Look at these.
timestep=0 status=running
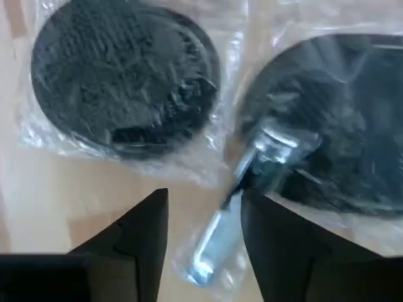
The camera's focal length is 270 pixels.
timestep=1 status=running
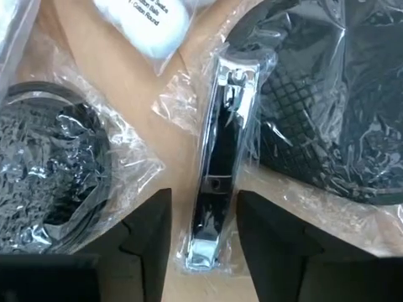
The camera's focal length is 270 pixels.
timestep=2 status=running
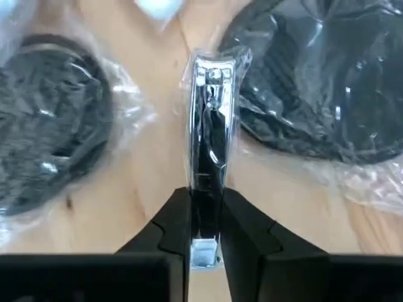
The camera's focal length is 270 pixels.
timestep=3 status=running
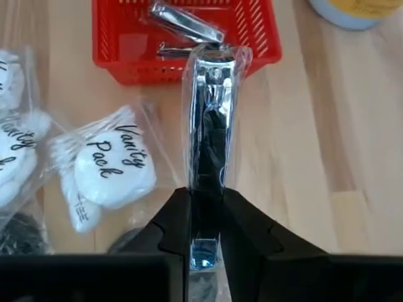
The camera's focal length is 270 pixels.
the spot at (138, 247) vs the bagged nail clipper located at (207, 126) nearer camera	spot at (138, 247)
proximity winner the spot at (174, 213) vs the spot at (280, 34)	spot at (174, 213)
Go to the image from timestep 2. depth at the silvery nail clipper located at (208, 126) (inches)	3.5
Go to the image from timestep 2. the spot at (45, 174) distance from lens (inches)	4.5
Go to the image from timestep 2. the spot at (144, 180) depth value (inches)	4.9
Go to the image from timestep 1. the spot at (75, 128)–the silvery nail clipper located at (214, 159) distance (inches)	2.0
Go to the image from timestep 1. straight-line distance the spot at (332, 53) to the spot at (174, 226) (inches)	3.1
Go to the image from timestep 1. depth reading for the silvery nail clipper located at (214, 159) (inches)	3.5
